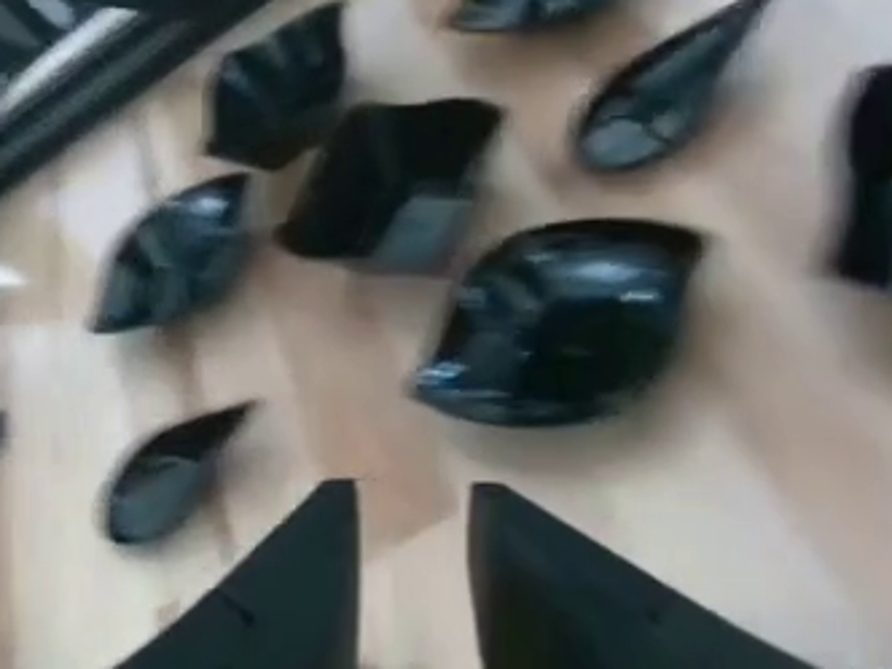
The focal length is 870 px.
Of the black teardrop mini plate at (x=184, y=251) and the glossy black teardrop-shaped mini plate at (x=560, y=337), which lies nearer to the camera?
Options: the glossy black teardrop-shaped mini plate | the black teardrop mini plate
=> the glossy black teardrop-shaped mini plate
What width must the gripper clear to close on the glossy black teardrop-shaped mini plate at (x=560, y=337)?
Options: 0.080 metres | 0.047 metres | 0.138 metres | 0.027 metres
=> 0.080 metres
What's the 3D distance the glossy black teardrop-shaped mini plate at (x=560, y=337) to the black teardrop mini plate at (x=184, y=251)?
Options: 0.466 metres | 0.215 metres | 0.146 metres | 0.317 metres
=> 0.215 metres
